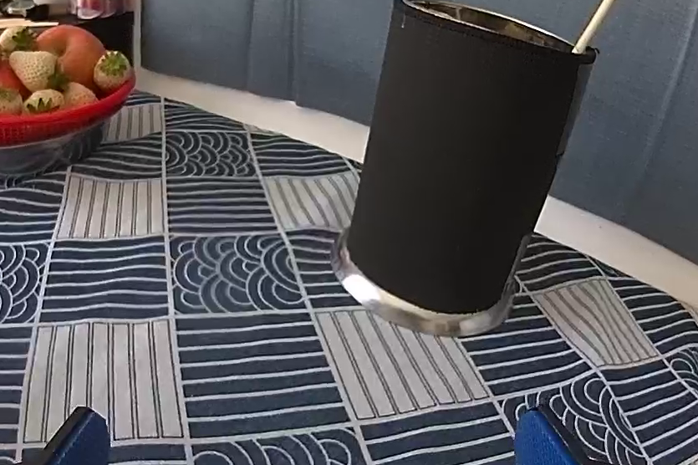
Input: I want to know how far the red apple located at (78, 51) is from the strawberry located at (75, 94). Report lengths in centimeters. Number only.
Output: 4.9
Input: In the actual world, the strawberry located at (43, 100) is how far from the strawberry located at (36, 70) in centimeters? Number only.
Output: 2.8
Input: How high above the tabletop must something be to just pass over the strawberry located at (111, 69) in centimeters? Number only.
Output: 8.0
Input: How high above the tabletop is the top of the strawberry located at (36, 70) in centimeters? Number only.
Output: 9.2
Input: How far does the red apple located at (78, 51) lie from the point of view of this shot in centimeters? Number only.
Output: 34.8
